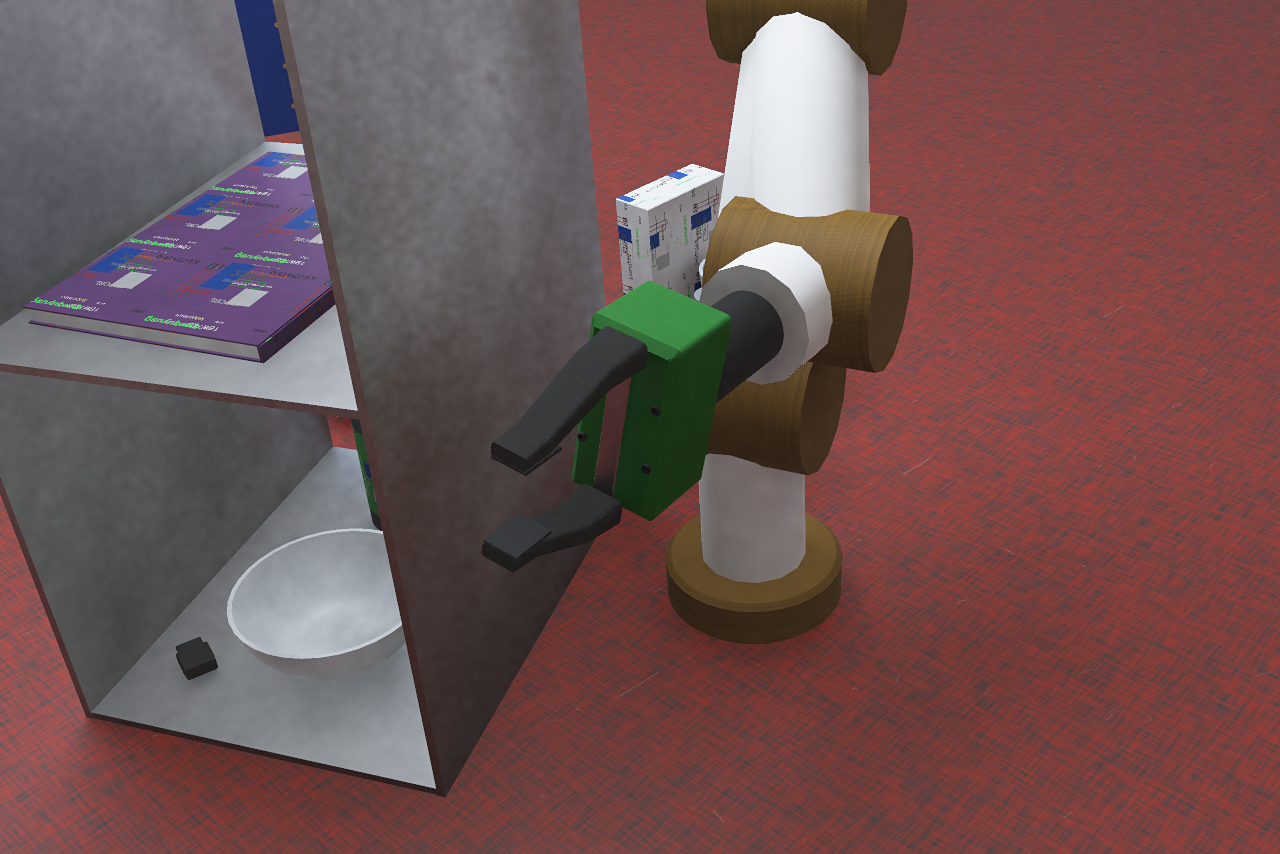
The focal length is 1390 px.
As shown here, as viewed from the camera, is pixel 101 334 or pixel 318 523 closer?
pixel 101 334

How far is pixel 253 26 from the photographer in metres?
1.261

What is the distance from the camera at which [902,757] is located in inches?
32.81

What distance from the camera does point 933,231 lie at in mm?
1437

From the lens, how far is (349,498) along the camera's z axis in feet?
3.579

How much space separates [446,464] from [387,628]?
21.8 cm

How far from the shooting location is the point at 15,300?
79.8 centimetres

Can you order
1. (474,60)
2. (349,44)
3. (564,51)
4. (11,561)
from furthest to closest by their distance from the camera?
1. (11,561)
2. (564,51)
3. (474,60)
4. (349,44)

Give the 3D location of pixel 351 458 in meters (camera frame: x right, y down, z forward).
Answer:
(-0.236, 0.026, 1.139)

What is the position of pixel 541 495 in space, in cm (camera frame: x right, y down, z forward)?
(-6.5, 4.5, 92.0)

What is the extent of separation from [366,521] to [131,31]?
1.280ft

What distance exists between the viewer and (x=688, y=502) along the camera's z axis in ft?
3.496

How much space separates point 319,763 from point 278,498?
0.290 m

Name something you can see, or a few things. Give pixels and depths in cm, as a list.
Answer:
- bowl [320, 606]: 96.8 cm
- book [210, 271]: 80.7 cm

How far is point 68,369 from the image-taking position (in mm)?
741

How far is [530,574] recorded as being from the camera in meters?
0.918

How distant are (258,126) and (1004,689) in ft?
2.115

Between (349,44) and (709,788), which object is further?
(709,788)
